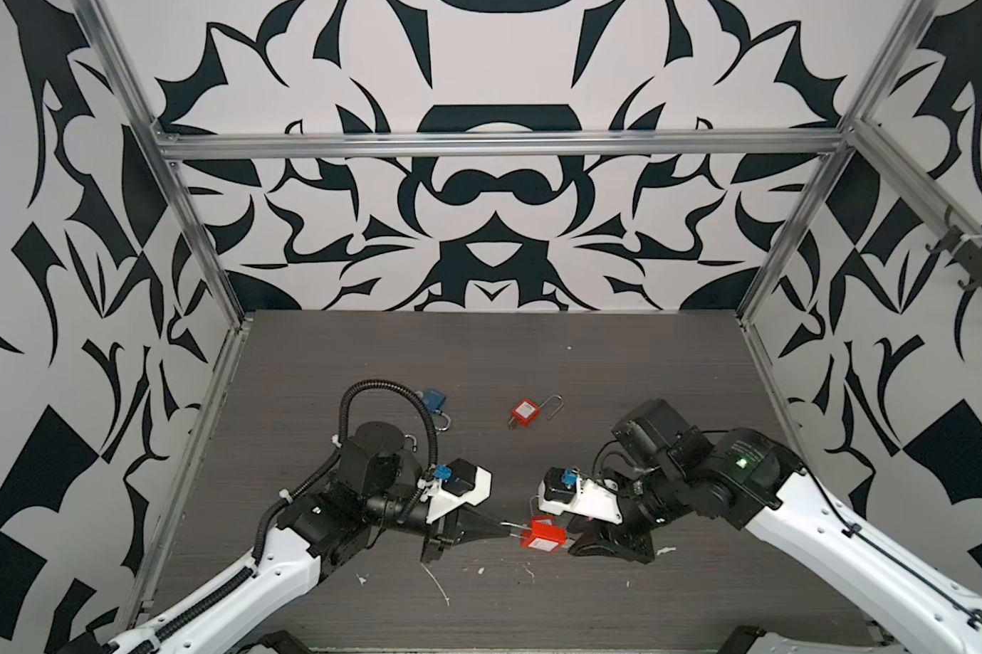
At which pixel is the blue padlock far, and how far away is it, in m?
(432, 400), 1.078 m
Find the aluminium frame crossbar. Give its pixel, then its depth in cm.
(818, 145), 98.1 cm
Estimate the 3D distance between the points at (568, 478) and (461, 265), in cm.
70.1
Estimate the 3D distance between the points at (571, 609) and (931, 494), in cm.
53.7
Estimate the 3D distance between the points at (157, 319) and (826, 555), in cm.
105.2
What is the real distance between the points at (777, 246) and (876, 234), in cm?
23.6
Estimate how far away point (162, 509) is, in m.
0.988
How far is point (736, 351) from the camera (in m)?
1.202
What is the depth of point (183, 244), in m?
1.085
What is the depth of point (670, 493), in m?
0.566
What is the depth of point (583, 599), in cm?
84.9
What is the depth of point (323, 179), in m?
1.033
